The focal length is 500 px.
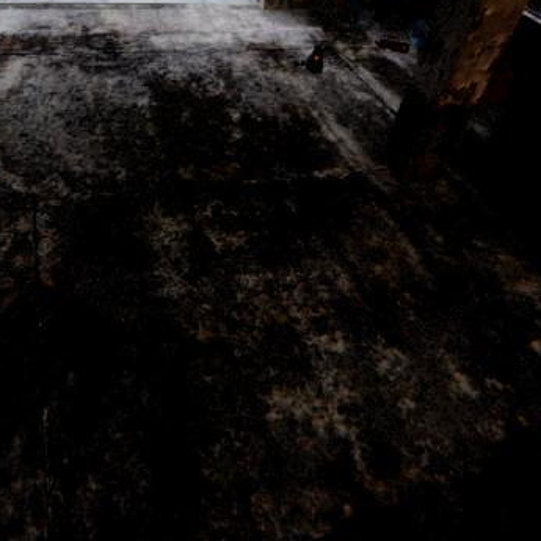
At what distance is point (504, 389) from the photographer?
443 centimetres

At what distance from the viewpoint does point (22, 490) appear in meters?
3.14

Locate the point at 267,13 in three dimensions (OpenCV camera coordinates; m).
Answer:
(-0.12, -5.04, 9.73)

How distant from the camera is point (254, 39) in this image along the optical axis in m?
8.74

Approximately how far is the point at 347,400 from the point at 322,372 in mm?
293

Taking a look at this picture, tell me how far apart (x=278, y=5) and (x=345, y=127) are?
445 cm

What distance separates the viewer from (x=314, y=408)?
13.0 ft

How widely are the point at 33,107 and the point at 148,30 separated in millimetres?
3133

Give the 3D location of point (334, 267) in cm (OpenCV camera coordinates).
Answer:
(60, -4, 509)

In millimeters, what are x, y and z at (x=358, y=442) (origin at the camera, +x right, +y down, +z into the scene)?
(614, 1265, 3843)

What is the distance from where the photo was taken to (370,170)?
6.42m

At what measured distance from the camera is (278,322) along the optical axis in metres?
4.48

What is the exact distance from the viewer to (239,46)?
8.47 meters

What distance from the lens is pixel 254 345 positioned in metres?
4.26

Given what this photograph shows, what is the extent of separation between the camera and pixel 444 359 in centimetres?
454
